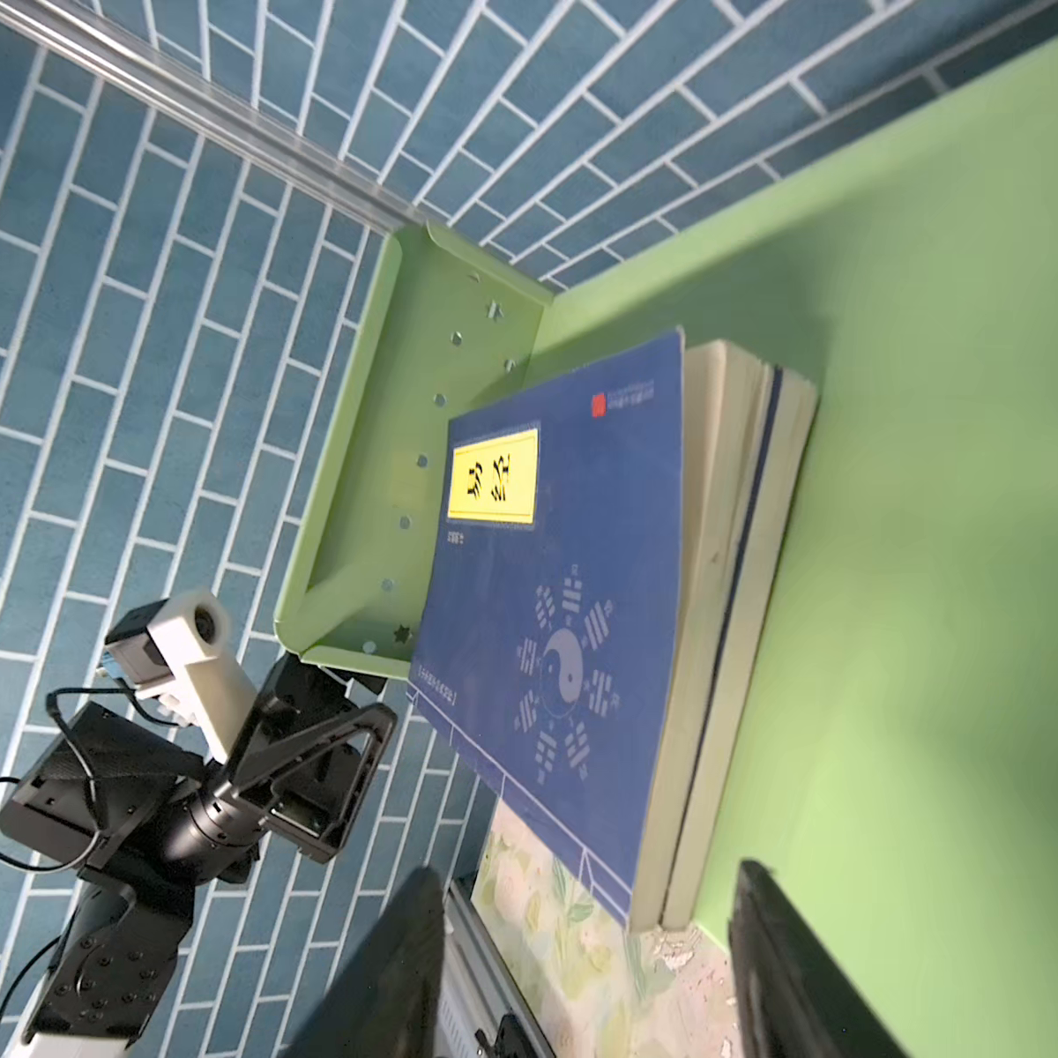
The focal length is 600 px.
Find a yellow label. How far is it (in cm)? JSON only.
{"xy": [494, 468], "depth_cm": 23.8}
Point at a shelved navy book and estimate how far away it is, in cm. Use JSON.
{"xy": [617, 479], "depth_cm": 16.0}
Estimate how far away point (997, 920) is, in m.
0.098
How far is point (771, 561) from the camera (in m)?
0.149
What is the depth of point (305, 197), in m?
0.641
